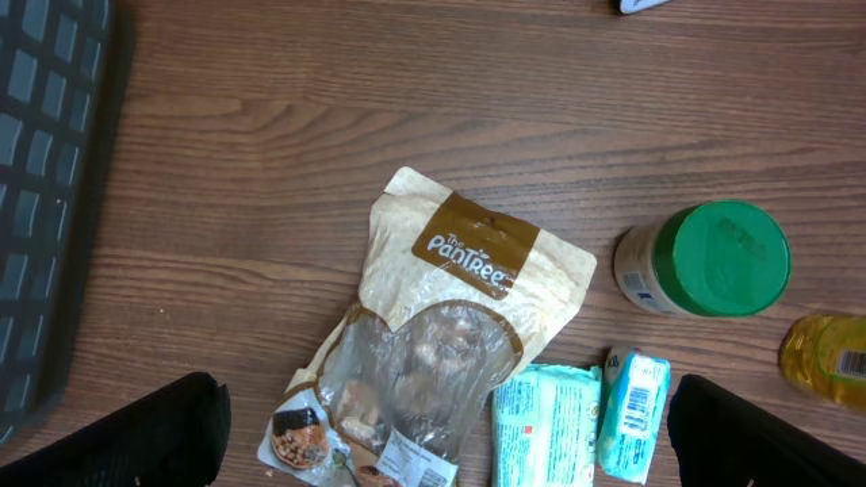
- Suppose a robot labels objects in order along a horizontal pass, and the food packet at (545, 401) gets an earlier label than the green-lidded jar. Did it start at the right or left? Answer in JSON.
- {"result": "left"}
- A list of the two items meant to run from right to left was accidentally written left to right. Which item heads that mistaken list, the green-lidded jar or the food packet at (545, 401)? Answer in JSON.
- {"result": "the food packet"}
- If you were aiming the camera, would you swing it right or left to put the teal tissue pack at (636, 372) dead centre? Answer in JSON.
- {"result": "right"}
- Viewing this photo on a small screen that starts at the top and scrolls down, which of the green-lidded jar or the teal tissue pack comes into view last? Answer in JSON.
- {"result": "the teal tissue pack"}
